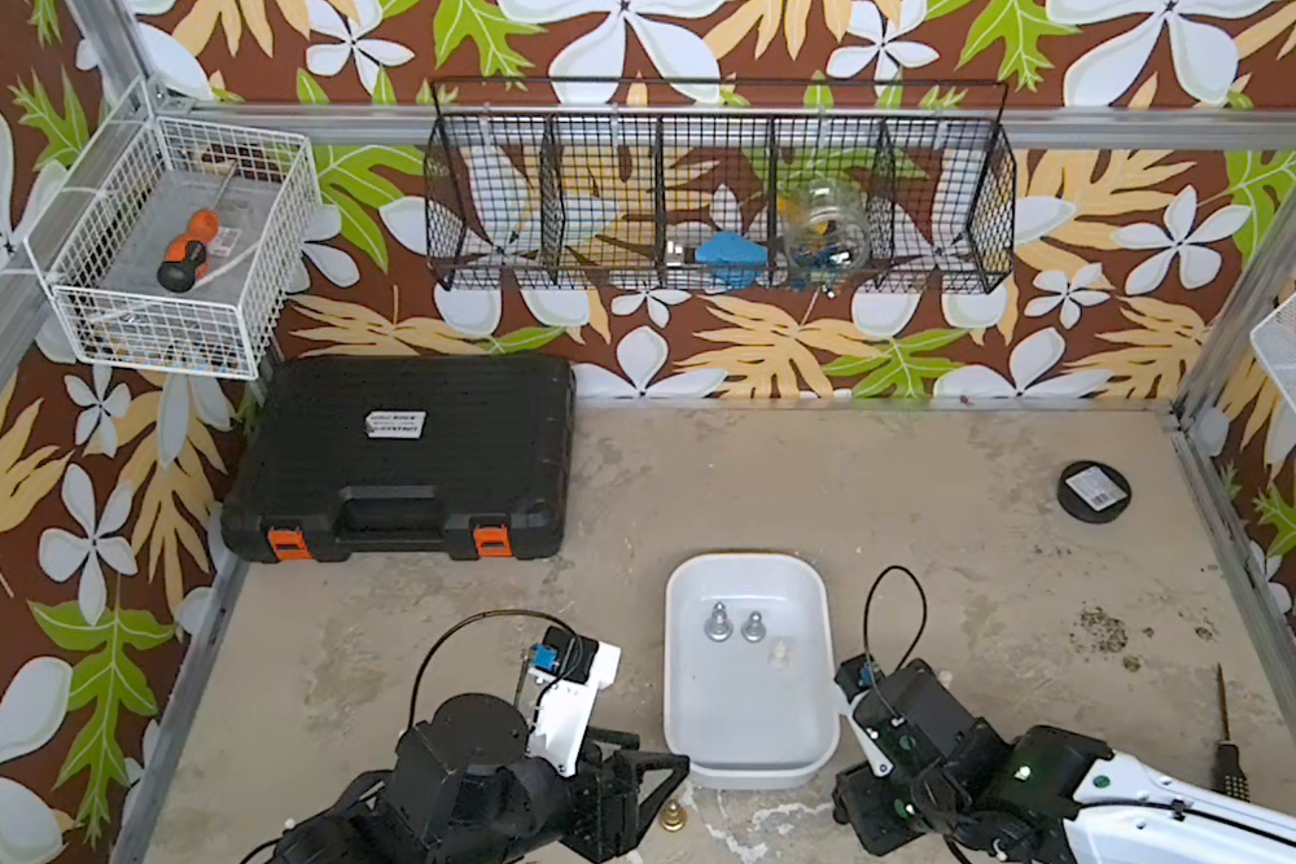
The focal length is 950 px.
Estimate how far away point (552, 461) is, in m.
1.090
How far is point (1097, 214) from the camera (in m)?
1.055
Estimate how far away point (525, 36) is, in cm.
90.2
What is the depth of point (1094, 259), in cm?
110.8
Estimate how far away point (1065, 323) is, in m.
1.171
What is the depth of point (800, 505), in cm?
112.8
